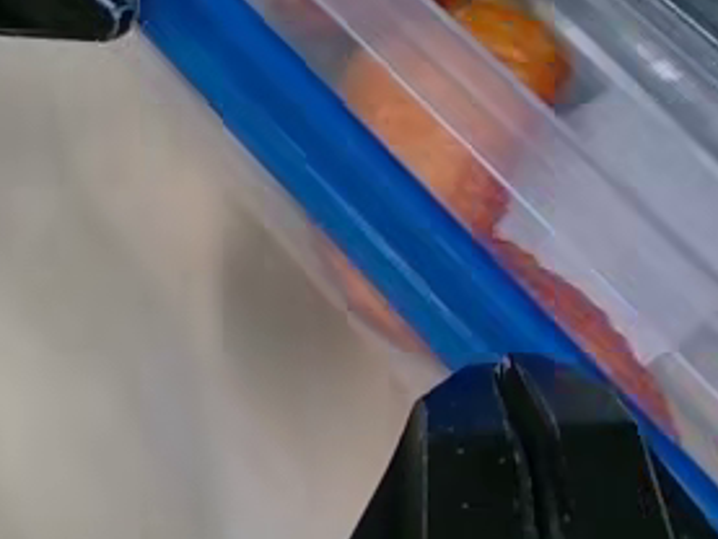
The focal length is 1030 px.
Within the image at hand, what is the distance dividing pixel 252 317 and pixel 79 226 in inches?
1.55

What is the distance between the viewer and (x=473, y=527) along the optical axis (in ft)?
0.213

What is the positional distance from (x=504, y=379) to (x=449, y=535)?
2.3 centimetres

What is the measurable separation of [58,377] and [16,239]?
0.034m

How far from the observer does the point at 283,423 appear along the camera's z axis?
7.29 inches

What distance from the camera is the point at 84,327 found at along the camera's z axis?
0.191 meters

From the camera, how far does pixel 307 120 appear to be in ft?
0.407

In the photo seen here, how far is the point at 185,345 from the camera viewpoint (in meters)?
0.193

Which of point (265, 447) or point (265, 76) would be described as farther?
point (265, 447)

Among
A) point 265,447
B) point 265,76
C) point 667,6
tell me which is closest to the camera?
point 265,76

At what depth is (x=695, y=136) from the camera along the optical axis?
0.713 ft

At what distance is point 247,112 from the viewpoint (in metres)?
0.129

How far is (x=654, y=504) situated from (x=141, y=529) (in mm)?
117

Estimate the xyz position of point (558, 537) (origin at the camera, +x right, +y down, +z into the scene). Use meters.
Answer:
(0.013, 0.017, 0.064)

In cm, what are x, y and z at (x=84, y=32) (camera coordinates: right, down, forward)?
(-3.4, -2.9, 13.1)

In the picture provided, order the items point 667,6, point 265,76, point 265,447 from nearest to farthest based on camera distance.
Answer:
point 265,76 < point 265,447 < point 667,6

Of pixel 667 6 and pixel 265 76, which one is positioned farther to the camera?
pixel 667 6

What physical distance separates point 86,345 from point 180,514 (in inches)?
1.48

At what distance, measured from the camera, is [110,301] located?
197 mm

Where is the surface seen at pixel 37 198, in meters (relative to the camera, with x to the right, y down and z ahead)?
(-0.063, -0.014, 0.210)

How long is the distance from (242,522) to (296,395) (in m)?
0.027

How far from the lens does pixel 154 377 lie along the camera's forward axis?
0.187 metres
